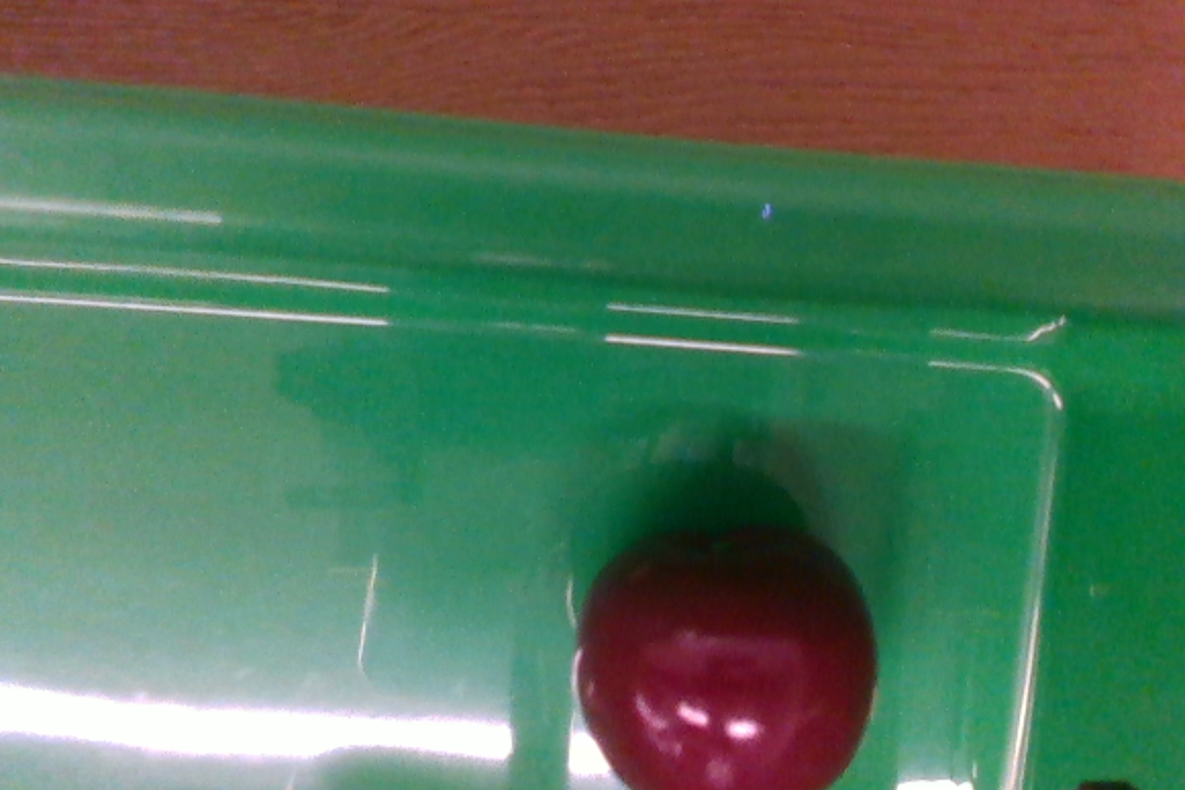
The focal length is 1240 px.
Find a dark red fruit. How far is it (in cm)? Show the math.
Position in the image: (727, 644)
Endpoints: (578, 677), (876, 677)
Size in the image = 876 - 578 = 298 px
True size ~ 5.1 cm
Distance from the camera = focal length * true size / size in the image = 1240 * 5.1 / 298 = 21.2 cm
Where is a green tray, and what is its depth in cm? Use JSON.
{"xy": [347, 372], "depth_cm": 23.0}
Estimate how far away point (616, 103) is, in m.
0.230
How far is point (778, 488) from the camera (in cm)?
24.3
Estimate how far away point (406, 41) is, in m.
0.224
